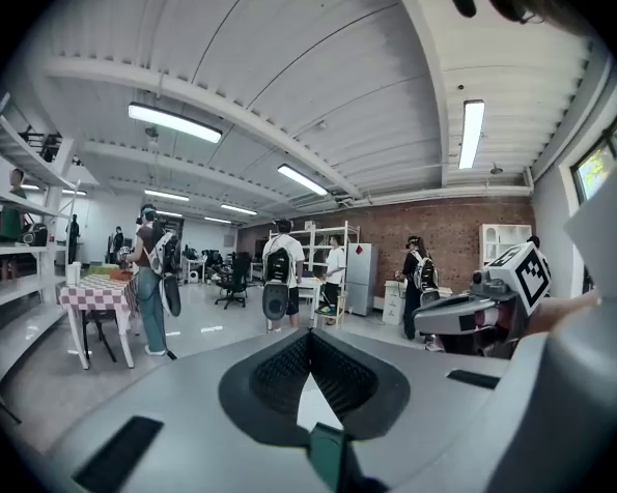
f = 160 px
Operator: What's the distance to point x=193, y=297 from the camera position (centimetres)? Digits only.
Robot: 297.5
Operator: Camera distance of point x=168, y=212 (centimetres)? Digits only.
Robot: 422.3
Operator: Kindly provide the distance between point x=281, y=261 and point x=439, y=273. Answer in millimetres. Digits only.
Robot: 2966
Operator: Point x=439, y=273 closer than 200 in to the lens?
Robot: Yes.
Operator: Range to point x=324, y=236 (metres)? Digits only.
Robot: 4.301
